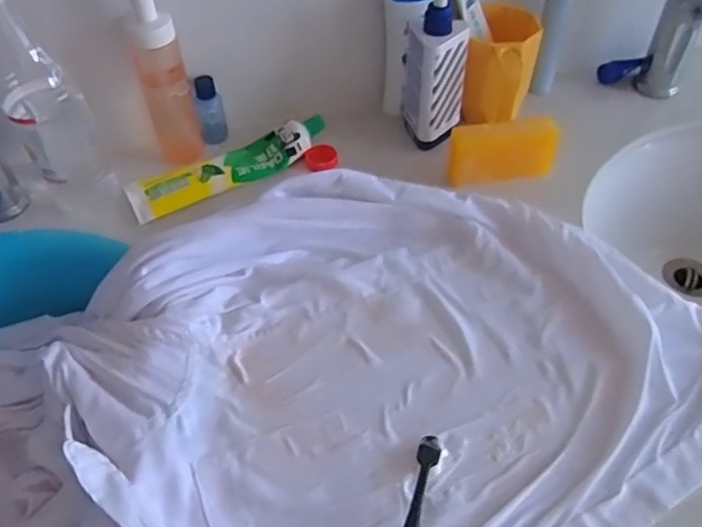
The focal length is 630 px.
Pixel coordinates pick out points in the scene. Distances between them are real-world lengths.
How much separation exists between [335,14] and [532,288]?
351 millimetres

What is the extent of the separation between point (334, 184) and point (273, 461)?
25.3 centimetres

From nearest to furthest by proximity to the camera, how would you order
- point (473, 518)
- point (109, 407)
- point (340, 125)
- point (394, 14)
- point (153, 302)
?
point (473, 518) → point (109, 407) → point (153, 302) → point (394, 14) → point (340, 125)

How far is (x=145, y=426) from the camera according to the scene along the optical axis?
0.440 meters

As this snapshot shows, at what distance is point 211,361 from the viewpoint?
0.487m

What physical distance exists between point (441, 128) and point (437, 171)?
0.045 m

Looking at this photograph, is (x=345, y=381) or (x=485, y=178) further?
(x=485, y=178)

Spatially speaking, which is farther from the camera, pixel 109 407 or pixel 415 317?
pixel 415 317

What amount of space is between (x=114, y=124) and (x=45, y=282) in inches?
7.28

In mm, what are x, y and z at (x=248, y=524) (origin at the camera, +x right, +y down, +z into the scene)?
(-67, 170, 407)

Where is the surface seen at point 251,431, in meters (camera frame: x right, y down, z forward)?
(-0.072, 0.121, 0.452)

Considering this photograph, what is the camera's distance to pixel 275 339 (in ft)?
1.666

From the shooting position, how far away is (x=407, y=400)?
46.7cm

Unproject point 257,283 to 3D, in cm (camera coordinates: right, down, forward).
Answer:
(-8.0, 1.7, 53.7)

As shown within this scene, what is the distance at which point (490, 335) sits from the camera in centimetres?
50.3

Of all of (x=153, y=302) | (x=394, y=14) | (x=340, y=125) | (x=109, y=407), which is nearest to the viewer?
(x=109, y=407)

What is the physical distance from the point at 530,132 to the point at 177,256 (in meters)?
0.339

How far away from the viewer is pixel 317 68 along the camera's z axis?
684mm

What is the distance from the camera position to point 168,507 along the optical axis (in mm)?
405

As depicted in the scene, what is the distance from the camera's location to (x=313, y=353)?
0.497m

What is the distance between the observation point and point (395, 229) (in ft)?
1.862

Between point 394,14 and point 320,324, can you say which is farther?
point 394,14

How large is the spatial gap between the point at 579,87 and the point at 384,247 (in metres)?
0.355
